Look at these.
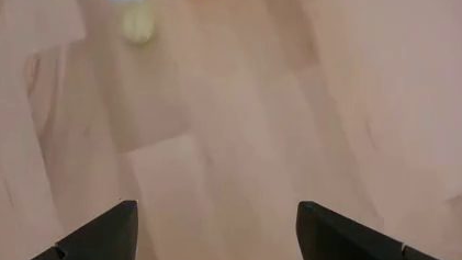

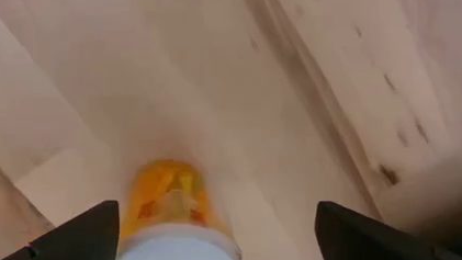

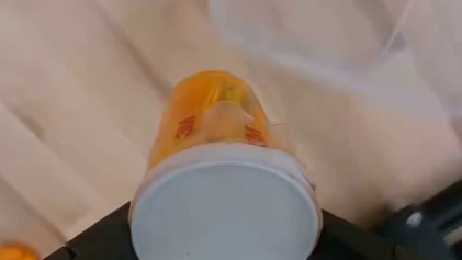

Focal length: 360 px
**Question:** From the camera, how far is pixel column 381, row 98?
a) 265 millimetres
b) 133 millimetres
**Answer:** a

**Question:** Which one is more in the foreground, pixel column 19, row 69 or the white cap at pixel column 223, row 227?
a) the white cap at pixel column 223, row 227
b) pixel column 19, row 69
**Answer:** a

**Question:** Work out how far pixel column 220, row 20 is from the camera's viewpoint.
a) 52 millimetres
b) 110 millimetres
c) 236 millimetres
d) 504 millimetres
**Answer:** c

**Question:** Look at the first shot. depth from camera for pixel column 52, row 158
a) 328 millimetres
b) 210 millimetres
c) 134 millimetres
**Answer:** b

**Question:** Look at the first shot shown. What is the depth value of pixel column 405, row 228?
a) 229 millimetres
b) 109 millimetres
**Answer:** a

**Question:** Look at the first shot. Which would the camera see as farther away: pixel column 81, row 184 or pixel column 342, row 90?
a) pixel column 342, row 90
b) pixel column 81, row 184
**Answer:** a

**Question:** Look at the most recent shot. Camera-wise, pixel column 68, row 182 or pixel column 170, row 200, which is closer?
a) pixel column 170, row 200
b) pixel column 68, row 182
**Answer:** a

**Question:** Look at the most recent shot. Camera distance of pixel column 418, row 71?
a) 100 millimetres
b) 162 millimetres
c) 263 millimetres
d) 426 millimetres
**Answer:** c

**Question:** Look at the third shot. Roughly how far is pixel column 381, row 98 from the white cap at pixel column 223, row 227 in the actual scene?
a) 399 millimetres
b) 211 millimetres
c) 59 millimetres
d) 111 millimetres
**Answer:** b

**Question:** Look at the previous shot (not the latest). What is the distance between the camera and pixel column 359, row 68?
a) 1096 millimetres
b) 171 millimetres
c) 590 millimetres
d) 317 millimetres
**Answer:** b

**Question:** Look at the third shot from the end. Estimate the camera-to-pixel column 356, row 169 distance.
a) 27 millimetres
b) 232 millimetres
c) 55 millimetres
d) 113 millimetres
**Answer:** b

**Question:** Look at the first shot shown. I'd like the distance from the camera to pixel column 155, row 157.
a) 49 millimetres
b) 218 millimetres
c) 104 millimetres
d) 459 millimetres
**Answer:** b

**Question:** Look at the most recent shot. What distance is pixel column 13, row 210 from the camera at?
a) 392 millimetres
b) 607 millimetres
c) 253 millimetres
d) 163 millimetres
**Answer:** c

